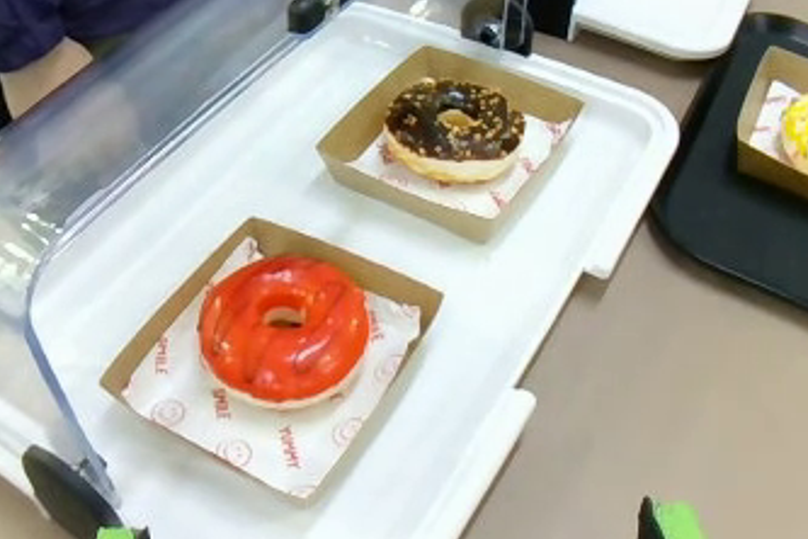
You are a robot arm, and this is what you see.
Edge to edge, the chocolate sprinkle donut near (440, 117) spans 3.6 in.
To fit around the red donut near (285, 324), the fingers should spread 3.4 in.
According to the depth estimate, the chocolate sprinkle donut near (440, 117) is 22.8 in from the camera.
